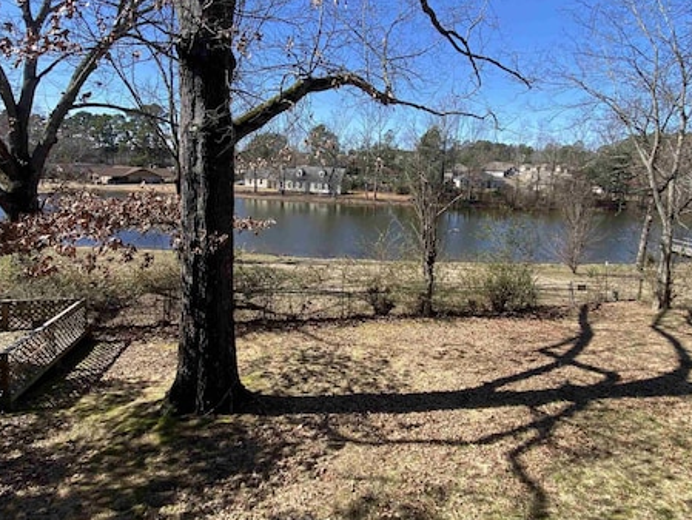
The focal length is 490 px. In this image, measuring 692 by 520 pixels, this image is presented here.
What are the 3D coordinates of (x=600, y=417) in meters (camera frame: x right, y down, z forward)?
(2.50, 1.53, 4.91)

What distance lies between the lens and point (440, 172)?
936cm

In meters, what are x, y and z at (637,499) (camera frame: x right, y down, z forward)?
(2.08, 1.70, 3.61)

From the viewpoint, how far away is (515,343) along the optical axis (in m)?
7.51

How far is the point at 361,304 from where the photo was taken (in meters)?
9.51

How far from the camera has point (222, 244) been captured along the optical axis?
442 centimetres

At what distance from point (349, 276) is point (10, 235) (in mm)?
6326

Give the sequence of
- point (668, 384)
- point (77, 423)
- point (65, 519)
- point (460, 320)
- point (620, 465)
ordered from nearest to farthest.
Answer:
point (65, 519)
point (620, 465)
point (77, 423)
point (668, 384)
point (460, 320)

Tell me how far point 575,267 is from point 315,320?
12.7 meters

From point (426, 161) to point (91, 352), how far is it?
640 centimetres

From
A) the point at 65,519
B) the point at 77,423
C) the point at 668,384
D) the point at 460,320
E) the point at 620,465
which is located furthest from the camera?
the point at 460,320

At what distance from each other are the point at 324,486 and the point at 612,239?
89.3 feet

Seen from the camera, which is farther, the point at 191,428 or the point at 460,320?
the point at 460,320

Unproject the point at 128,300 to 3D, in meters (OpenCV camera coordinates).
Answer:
(-3.79, 0.68, 8.72)

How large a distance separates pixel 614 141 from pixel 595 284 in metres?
3.84

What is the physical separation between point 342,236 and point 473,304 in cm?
1470

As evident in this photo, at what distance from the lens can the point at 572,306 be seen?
10.2 meters

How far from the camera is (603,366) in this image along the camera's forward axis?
21.0ft

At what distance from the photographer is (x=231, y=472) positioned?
13.0 feet

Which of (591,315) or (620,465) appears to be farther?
(591,315)

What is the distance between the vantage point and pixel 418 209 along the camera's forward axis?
918cm

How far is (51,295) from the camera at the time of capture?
8.40m

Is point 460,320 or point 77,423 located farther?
point 460,320
